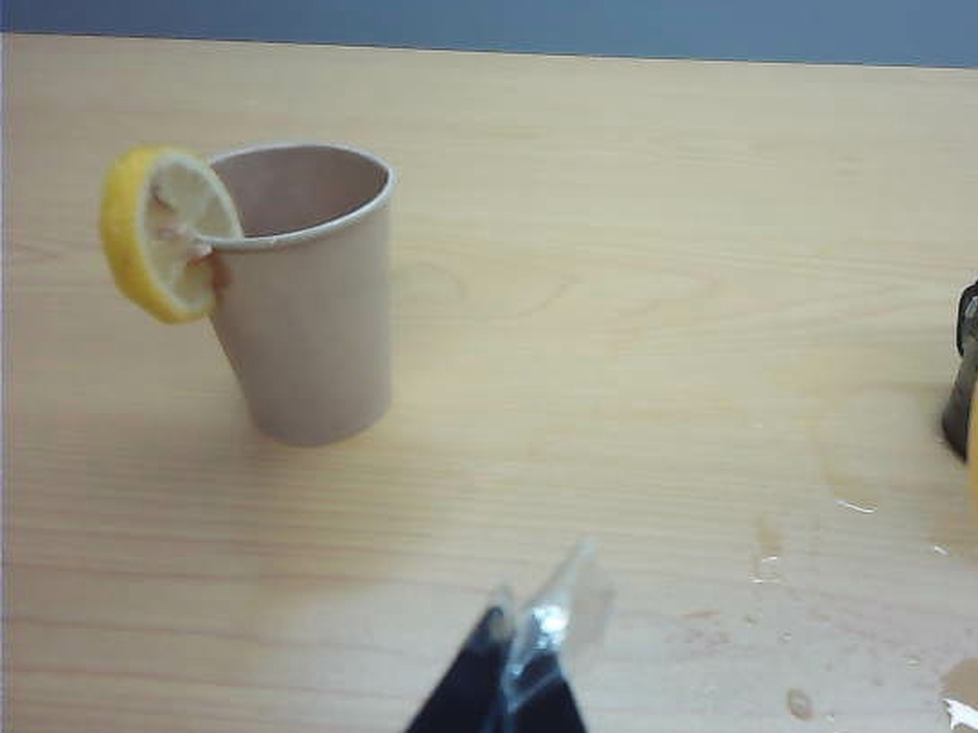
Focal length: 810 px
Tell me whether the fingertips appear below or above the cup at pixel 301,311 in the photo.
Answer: below
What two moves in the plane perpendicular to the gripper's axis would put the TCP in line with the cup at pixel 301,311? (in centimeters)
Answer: 8.8 to the left; 5.0 down
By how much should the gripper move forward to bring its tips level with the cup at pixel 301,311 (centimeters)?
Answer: 17.1
